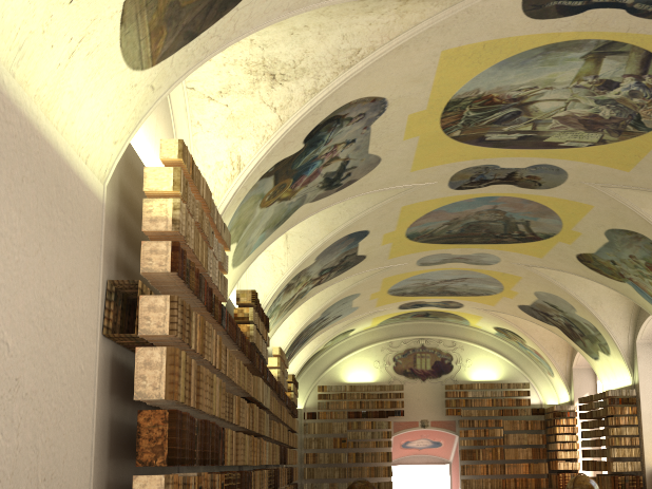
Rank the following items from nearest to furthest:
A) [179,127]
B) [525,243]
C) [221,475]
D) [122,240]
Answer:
[122,240] → [221,475] → [179,127] → [525,243]

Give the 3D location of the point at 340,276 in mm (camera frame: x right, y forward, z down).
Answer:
(384, 24686, 836)

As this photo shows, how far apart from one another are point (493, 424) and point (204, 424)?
27922 millimetres

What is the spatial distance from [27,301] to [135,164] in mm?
3931

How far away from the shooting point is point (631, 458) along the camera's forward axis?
28.0 meters

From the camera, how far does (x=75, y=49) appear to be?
21.9 feet

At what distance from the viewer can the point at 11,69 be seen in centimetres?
587

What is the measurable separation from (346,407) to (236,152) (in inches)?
995

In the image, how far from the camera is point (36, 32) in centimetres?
604

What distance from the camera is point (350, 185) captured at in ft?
55.6

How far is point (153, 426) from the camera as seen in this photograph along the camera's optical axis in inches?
322

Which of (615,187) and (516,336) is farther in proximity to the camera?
(516,336)

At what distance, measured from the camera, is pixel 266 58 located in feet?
38.2

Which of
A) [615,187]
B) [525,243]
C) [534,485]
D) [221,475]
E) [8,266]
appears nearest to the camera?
[8,266]

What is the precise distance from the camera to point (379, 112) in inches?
548

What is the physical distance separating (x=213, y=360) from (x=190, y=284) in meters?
1.89

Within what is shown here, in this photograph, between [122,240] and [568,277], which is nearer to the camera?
[122,240]

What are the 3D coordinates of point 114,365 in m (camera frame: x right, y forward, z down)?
(-1.96, 8.85, 1.13)

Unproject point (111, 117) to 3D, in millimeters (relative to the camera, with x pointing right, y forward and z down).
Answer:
(-1738, 7798, -1028)

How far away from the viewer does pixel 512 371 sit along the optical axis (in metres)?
37.6

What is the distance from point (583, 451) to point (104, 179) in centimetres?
2570

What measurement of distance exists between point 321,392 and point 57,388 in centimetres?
3119

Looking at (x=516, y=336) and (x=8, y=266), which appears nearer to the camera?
(x=8, y=266)
